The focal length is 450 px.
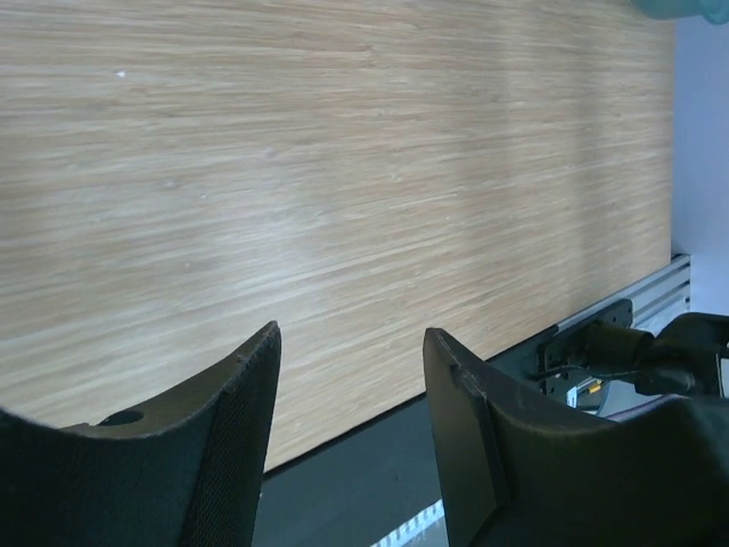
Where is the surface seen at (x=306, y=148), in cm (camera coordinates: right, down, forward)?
(-4.0, -8.8, 30.7)

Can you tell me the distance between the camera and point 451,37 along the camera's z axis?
37.2 cm

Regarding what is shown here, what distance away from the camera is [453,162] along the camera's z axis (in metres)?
0.389

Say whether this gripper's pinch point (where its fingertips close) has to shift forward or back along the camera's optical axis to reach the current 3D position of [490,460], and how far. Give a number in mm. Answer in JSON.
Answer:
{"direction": "back", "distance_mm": 76}

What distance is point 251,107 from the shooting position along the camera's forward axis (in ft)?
0.925

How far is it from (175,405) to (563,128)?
501 mm

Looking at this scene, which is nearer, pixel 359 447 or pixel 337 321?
pixel 337 321

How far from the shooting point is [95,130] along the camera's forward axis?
235mm

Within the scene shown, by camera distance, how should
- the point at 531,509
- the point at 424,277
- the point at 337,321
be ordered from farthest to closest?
1. the point at 424,277
2. the point at 337,321
3. the point at 531,509

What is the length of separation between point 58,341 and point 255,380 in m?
0.189

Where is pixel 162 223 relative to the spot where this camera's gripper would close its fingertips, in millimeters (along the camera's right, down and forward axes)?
(-115, -49, 110)

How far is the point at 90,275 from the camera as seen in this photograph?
0.792 ft

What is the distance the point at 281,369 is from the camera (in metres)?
0.315

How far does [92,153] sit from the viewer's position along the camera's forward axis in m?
0.236

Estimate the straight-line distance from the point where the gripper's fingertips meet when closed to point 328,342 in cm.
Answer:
19.0

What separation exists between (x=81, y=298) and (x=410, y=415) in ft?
0.879

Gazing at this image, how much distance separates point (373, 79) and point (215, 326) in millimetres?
211

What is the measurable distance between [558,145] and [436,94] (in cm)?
18.2

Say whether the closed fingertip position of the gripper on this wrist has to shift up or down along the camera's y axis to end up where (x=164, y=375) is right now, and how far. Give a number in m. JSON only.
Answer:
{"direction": "down", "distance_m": 0.042}

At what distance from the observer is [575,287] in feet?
1.727

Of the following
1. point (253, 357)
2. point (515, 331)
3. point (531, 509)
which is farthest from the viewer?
point (515, 331)

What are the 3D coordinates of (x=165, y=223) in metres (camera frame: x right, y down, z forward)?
(-0.117, -0.031, 0.261)

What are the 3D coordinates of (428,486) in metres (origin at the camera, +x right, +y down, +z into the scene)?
(0.058, 0.193, 0.410)

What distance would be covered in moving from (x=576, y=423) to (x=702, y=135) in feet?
2.543

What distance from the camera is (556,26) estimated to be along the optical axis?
452 millimetres

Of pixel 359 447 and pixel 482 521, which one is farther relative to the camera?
pixel 359 447

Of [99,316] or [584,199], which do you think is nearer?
[99,316]
